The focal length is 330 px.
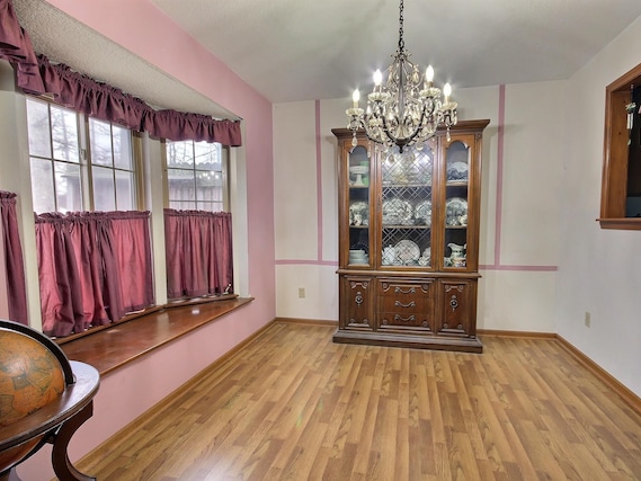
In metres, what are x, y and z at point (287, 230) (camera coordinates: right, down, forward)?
(-0.38, -0.12, 3.97)

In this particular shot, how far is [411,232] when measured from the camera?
10.9 ft

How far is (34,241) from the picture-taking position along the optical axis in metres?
1.96

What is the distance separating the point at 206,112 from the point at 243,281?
163 centimetres

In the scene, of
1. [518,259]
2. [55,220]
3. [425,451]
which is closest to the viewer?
[425,451]

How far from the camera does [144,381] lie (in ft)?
7.03

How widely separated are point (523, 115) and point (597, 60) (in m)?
0.70

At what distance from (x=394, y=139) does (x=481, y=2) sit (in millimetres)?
1064

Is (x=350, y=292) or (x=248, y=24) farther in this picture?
(x=350, y=292)

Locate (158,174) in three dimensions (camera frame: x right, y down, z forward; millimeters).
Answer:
(-1391, -571, 2913)

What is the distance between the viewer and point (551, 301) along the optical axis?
3323mm

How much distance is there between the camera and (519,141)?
130 inches

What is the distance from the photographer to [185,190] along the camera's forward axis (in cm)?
316

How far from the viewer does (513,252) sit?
3382mm

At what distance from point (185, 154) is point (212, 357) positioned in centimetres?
184

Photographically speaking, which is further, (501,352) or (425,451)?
(501,352)

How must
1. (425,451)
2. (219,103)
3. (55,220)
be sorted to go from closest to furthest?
(425,451), (55,220), (219,103)

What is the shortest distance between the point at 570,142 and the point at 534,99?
1.83 feet

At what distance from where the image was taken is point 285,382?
2589 mm

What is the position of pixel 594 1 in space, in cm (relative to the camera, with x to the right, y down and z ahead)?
(170, -148, 200)

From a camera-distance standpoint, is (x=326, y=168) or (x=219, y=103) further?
(x=326, y=168)

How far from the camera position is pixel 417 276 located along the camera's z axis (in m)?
3.20

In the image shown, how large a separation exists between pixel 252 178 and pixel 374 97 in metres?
1.92
